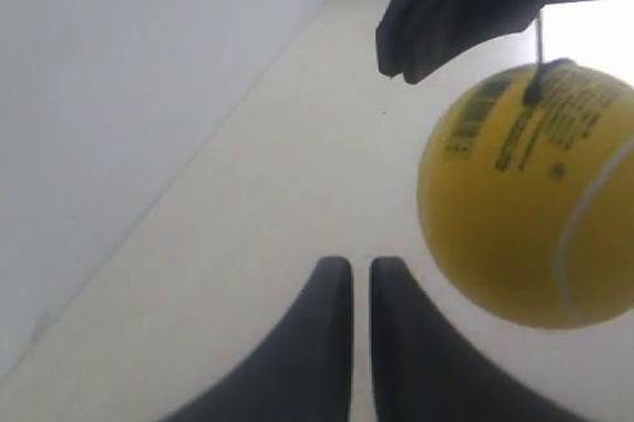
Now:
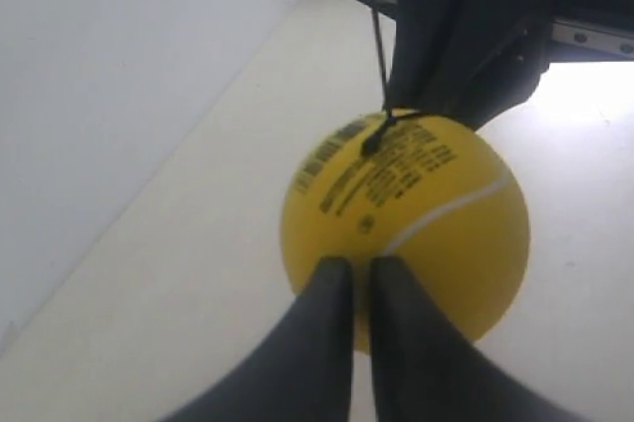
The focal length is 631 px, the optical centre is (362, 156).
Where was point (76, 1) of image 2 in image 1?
[112, 1]
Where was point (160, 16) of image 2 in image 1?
[190, 16]
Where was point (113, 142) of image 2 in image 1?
[145, 138]
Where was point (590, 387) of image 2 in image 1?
[616, 382]
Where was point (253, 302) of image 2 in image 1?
[281, 295]
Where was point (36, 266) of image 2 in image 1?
[71, 258]
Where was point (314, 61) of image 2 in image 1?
[338, 61]
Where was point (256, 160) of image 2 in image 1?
[282, 157]
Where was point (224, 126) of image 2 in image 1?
[250, 125]
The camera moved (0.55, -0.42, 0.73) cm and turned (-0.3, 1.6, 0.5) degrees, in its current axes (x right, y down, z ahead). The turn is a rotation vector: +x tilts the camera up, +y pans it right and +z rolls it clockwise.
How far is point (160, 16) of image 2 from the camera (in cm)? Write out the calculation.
Match in image 1: (190, 16)
Lens distortion: small
Corrected for the turn = (190, 16) rotated by (0.3, -1.6, -0.5) degrees = (169, 13)
Parallax in x = 169 − 160 = 9 px, too small to triangulate
Depth ≈ 54.7 cm
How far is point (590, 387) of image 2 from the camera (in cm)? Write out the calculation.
Match in image 1: (616, 382)
Lens distortion: small
Corrected for the turn = (616, 382) rotated by (0.3, -1.6, -0.5) degrees = (597, 374)
Parallax in y = 374 − 387 = -13 px
Pixels from centre = 374 − 156 = 218 px
Depth = (focal length × move down − pixels from centre × move ahead) ÷ parallax = (631 × (-0.42) − 218 × 0.73) ÷ (-13) = (-265.02 − 159.14) ÷ (-13) = -424.16 ÷ (-13) = 32.6 cm
